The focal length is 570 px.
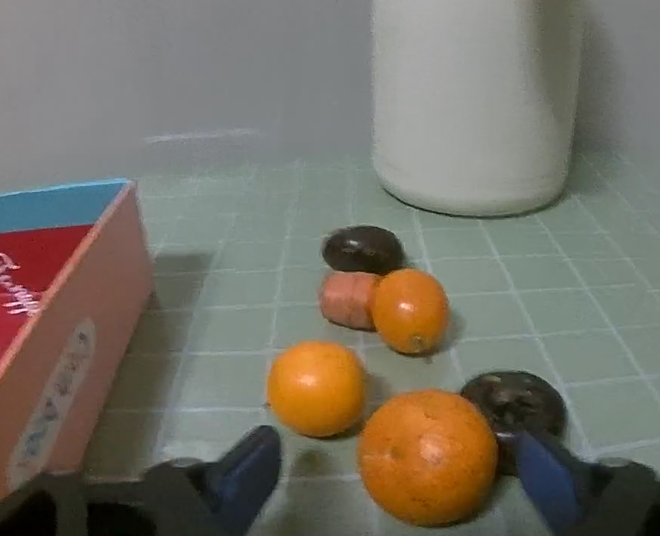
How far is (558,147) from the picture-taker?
0.314 m

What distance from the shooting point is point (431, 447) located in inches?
5.30

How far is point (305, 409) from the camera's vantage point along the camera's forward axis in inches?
6.79

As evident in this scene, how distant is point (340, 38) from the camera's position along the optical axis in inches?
16.71

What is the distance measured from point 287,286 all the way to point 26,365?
14.6 cm

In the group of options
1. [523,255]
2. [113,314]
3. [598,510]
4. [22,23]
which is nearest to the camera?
[598,510]

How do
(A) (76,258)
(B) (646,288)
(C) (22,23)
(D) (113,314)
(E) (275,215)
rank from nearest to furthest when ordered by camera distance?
(A) (76,258) < (D) (113,314) < (B) (646,288) < (E) (275,215) < (C) (22,23)

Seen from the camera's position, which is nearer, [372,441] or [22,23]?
[372,441]

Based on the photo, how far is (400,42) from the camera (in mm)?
296

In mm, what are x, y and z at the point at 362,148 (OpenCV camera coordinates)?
(25, -97, 453)

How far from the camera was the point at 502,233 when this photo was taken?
0.309m

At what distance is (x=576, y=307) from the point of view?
0.242m

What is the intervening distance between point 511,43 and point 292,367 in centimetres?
20.4

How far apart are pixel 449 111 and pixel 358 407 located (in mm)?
185

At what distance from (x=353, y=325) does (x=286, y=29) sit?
11.36 inches

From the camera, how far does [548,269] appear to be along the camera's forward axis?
27.3 centimetres

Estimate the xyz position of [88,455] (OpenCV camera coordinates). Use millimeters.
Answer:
(-89, 65, 183)

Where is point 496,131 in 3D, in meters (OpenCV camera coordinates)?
(0.089, -0.076, 0.295)

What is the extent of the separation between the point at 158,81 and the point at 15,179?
0.593ft

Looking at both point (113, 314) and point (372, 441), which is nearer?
point (372, 441)

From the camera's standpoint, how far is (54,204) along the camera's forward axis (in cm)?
25.3

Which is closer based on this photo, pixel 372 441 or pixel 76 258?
pixel 372 441

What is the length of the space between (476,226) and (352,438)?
0.175 m
